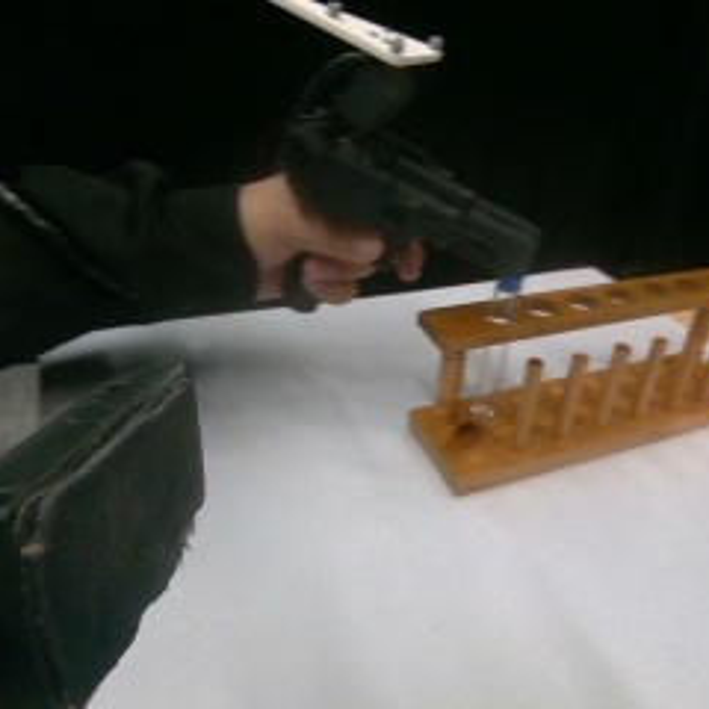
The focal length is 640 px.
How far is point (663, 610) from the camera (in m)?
0.305
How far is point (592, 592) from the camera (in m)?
0.311
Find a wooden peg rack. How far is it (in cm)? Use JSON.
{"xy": [565, 420], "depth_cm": 38.2}
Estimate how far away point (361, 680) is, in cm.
26.2
